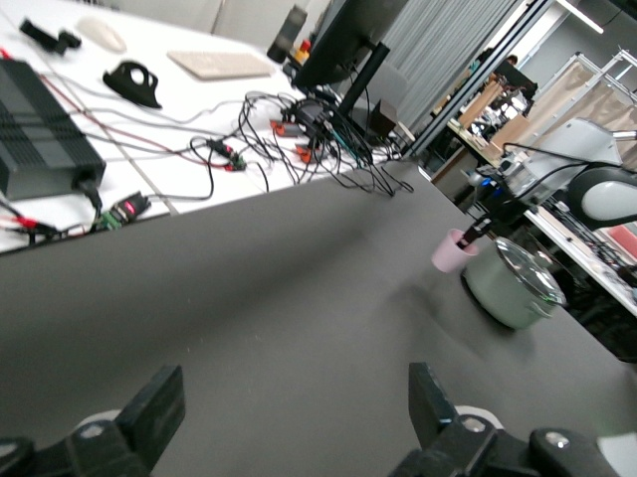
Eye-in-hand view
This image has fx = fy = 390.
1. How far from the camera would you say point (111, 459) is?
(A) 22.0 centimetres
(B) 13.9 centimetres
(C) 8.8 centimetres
(C) 8.8 centimetres
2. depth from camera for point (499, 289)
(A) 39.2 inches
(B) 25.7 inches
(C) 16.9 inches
(A) 39.2 inches
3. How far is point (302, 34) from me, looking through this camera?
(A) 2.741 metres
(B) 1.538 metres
(B) 1.538 metres
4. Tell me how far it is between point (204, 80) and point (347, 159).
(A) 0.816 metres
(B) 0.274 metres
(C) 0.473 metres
(C) 0.473 metres
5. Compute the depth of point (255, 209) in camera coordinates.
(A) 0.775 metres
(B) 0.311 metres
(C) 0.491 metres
(A) 0.775 metres
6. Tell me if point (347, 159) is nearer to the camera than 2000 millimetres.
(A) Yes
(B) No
(A) Yes
